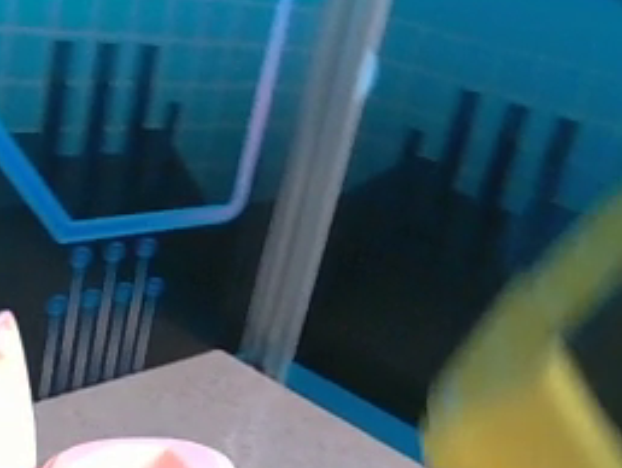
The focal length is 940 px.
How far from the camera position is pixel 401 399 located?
91.1 cm

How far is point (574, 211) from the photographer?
802mm

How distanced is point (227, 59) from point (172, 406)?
0.30 metres

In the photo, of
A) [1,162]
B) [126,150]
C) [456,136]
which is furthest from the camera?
[456,136]

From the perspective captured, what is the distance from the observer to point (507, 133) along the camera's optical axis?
82.6 cm

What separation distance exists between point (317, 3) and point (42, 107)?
12.14 inches

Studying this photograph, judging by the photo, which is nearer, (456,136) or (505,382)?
(505,382)

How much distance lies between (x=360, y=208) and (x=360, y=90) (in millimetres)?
110

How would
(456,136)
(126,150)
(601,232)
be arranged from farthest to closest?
(456,136) → (126,150) → (601,232)

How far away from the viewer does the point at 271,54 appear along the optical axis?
0.84 meters

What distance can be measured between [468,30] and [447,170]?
4.66 inches

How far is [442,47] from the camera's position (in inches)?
33.51

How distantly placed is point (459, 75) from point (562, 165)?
117mm

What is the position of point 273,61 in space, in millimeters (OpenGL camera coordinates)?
(-35, 151, -844)

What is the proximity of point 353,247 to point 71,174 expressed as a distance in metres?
0.32

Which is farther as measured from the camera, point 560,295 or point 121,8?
point 121,8

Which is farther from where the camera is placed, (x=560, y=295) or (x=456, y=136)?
(x=456, y=136)

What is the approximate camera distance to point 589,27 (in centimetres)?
78.1

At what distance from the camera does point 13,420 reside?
85 millimetres

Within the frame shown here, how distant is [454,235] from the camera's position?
86.3cm

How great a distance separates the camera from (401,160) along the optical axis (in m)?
0.88

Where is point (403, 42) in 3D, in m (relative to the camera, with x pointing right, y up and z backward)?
(0.078, 0.168, -0.871)

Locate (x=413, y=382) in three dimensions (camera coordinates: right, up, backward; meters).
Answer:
(0.092, -0.139, -0.900)
